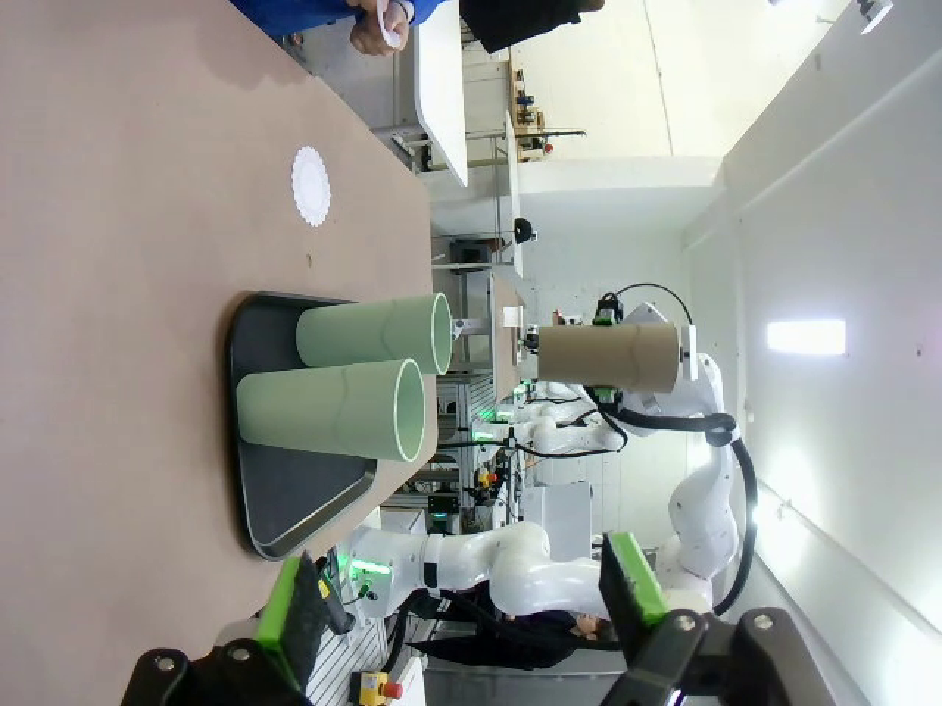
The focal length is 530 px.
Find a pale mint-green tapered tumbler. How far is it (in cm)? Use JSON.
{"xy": [364, 408], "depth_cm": 40.7}
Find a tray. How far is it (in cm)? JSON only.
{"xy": [289, 491], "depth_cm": 53.3}
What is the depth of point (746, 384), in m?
3.873
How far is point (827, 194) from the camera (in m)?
2.514
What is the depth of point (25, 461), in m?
0.226
